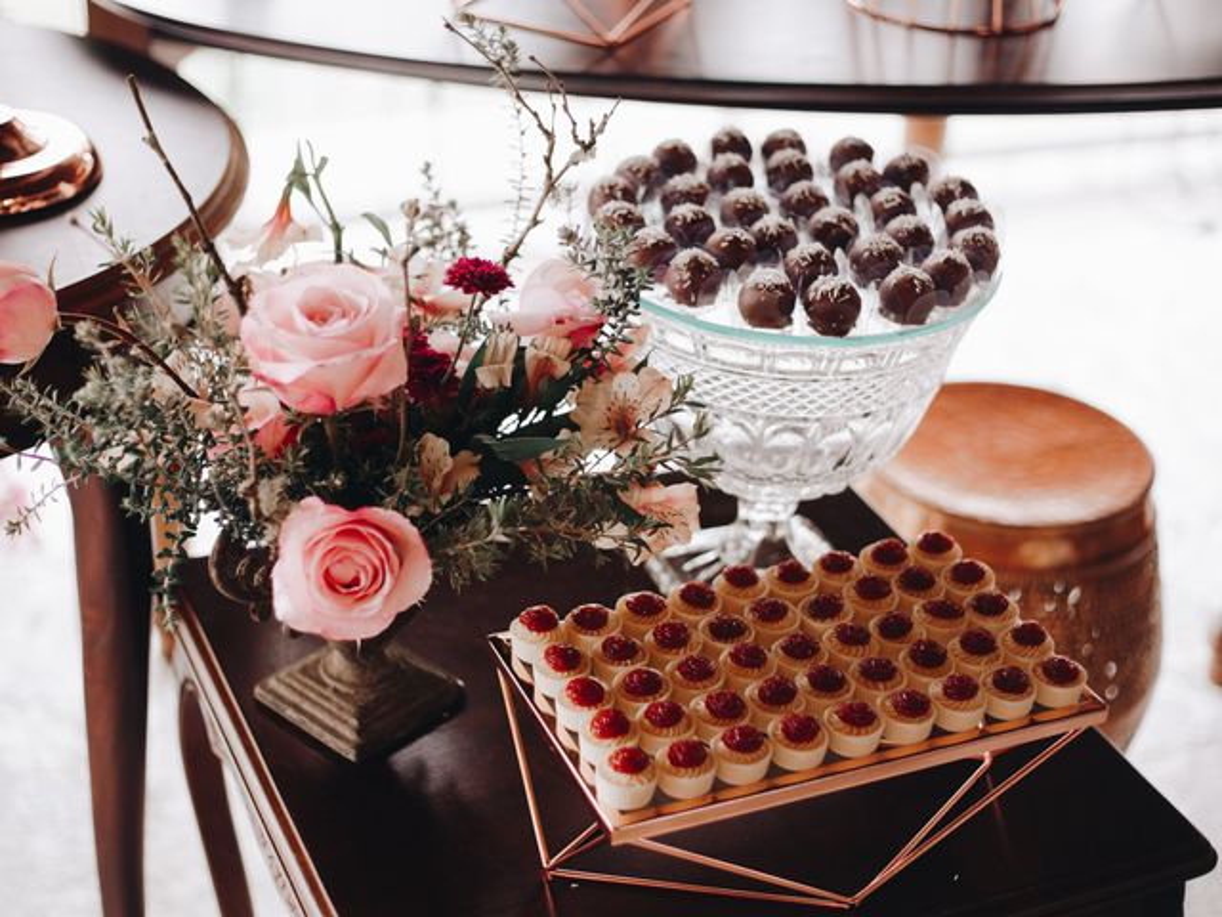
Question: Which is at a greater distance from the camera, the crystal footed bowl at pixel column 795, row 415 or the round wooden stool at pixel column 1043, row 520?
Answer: The round wooden stool

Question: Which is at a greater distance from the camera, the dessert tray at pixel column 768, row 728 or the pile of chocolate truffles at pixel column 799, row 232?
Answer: The pile of chocolate truffles

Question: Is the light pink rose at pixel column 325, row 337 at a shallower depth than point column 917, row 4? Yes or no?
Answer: Yes

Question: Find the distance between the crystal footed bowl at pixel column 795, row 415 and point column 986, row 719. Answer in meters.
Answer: 0.265 m

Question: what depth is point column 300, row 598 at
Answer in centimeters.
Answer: 116.6 cm

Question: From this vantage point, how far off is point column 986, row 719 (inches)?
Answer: 50.8 in

